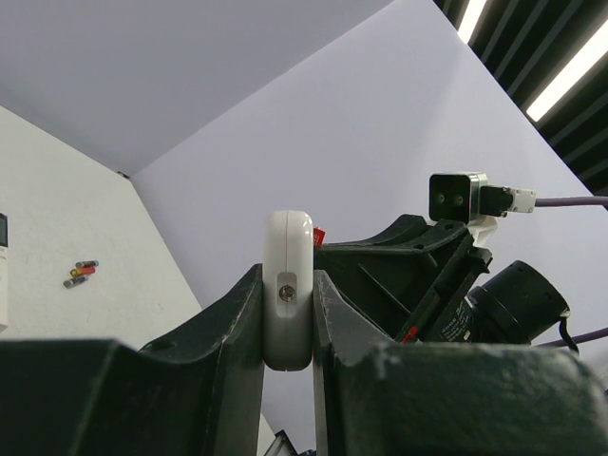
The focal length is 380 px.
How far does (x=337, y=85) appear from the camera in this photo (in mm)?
961

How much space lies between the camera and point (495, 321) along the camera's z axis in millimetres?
298

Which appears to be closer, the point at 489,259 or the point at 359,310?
the point at 359,310

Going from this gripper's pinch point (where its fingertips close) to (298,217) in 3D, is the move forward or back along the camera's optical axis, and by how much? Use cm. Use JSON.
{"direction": "back", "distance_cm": 2.4}

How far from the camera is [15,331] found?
363 millimetres

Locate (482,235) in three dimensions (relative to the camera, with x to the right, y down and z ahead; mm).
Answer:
(139, 2, 286)

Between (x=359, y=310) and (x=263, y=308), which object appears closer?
(x=263, y=308)

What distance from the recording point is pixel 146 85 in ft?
2.537

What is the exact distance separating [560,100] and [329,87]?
1.774m

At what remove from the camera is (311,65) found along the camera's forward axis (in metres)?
0.985

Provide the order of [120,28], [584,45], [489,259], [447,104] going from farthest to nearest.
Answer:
[584,45] > [447,104] > [120,28] > [489,259]

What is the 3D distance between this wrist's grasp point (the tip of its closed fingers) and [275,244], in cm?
3.0

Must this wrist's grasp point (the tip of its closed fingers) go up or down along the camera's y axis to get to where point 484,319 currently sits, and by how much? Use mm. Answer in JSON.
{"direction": "down", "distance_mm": 54}

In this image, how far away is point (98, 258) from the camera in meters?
0.583

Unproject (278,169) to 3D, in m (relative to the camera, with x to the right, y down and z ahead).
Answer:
(-0.058, -0.157, 0.936)

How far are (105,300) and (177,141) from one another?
0.564m

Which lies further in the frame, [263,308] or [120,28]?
[120,28]

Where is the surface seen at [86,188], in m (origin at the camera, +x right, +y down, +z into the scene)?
(-0.405, -0.082, 0.698)

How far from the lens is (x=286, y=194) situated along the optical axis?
3.015 ft

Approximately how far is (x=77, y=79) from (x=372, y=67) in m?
0.673

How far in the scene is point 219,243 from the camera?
914 millimetres

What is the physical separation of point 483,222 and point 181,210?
31.49 inches

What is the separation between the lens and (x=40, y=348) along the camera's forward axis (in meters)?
0.034

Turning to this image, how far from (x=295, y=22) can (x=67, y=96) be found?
0.511m

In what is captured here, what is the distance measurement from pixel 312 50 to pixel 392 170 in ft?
1.283

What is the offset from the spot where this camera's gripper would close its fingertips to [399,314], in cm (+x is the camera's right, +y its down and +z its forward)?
(6.7, 3.6, 9.0)

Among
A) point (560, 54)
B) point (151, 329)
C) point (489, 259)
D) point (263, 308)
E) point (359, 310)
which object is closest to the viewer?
point (263, 308)
